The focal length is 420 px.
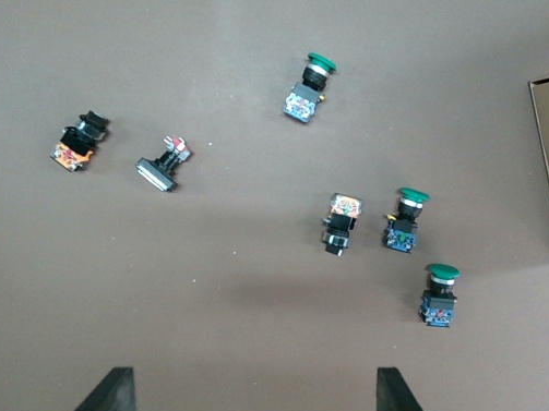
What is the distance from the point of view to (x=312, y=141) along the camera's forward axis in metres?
0.537

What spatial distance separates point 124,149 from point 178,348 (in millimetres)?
277

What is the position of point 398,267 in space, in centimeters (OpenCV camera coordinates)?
(16.5, 8.3, 55.4)

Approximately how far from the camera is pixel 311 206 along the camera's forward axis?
1.796 ft

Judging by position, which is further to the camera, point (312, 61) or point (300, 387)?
point (300, 387)

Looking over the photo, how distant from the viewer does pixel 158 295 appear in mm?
570

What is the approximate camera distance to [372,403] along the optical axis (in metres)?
0.580

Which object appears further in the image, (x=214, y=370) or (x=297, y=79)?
(x=214, y=370)

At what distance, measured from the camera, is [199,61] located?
1.737 ft

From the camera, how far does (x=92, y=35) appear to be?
530mm

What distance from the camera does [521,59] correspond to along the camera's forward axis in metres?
0.516

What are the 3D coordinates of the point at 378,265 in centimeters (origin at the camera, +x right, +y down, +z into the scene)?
(13.8, 8.0, 55.5)

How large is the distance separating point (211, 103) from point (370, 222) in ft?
0.834

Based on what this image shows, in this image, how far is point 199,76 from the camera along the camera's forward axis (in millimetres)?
532

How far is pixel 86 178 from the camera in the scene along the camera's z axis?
0.553 metres

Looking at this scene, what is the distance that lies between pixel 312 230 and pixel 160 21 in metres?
0.321

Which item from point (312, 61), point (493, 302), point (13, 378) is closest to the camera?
point (312, 61)

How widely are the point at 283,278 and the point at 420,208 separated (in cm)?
19.8

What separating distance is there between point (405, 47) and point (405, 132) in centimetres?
10.3

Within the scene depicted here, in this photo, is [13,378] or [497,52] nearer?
[497,52]

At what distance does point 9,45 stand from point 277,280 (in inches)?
17.67

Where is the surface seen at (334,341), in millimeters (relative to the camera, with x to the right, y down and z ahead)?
(82, 187, 570)

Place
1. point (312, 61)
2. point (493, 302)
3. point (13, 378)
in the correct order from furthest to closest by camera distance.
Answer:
point (13, 378)
point (493, 302)
point (312, 61)
